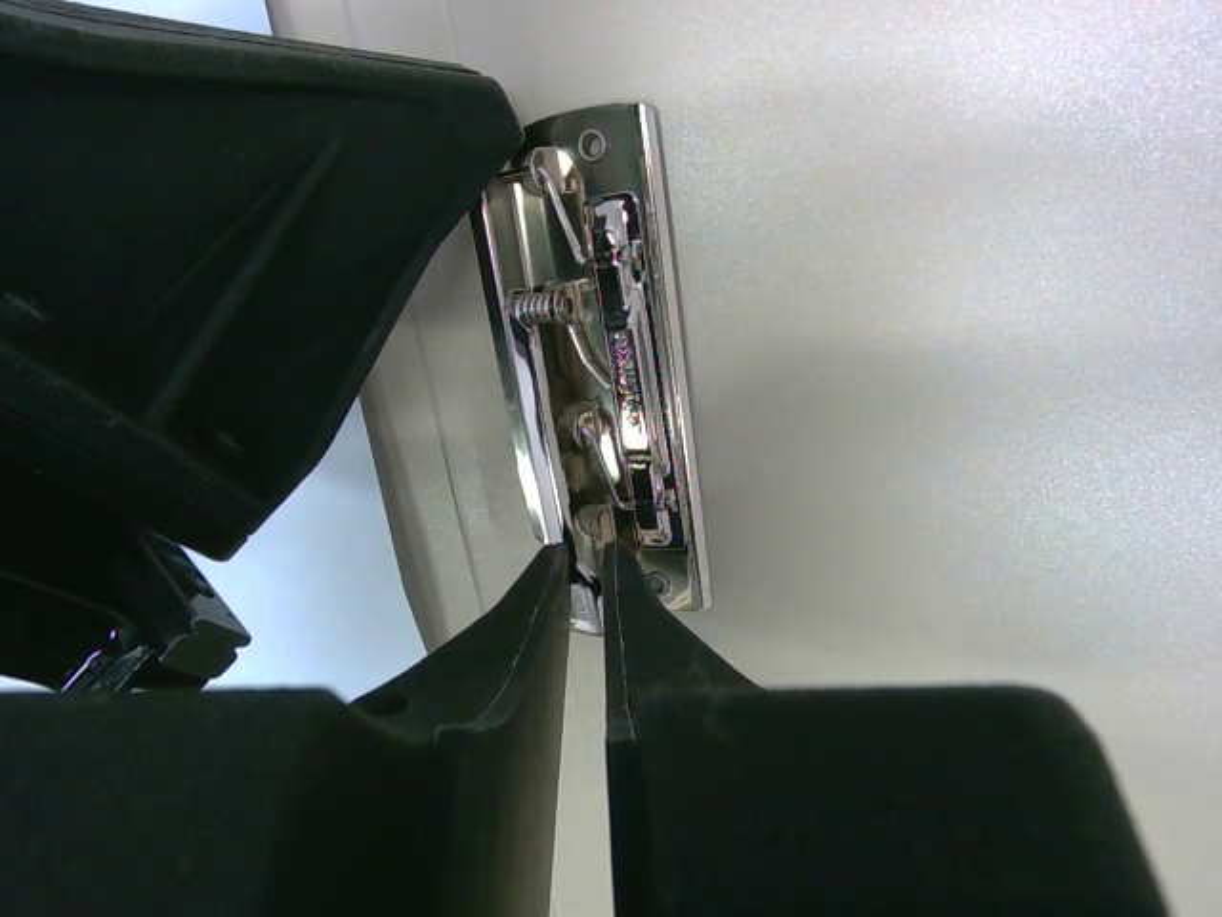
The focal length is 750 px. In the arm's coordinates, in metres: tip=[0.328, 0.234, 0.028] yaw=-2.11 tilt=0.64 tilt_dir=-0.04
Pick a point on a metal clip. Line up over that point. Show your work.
Metal clip: pixel (569, 224)
Where the gripper would land: (597, 548)
Error right in the image: about -0.006 m
Error up in the image: about 0.064 m
Image right, in the arm's axes = (cos(yaw), sin(yaw)) = (cos(-2.11), sin(-2.11)) = (-0.513, -0.858)
Image up, in the arm's axes = (-sin(yaw), cos(yaw)) = (0.858, -0.513)
Move = error right * image right + error up * image up = -0.006 * (-0.513, -0.858) + 0.064 * (0.858, -0.513) = (0.058, -0.028) m
New position = tip + move = (0.328, 0.234) + (0.058, -0.028) = (0.386, 0.206) m
Length of the move = sqrt(0.058^2 + (-0.028)^2) = 0.064 m
Lined up before the move (within 0.02 m)? 0.064 >= 0.02, so no
